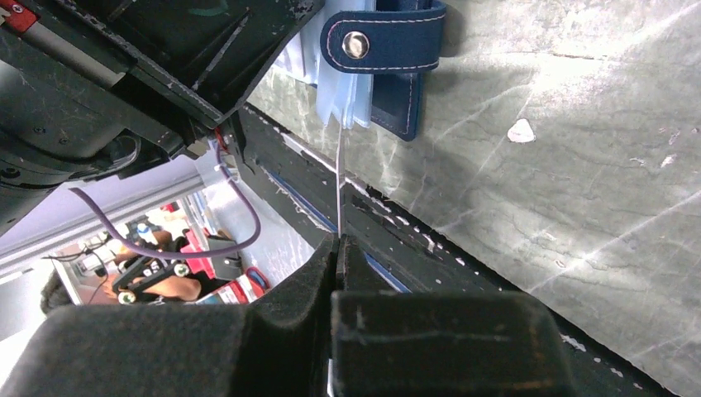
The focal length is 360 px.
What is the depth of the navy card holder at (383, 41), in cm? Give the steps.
Physical span ~ 4.0 cm
Edges: (324, 56), (427, 71)
Apparent span = sqrt((427 - 324)**2 + (71 - 56)**2) = 104 px
Depth = focal length * physical span / apparent span = 360 * 4.0 / 104 = 13.8 cm
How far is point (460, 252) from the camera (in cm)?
18.7
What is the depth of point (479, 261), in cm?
17.9
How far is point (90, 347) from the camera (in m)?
0.031
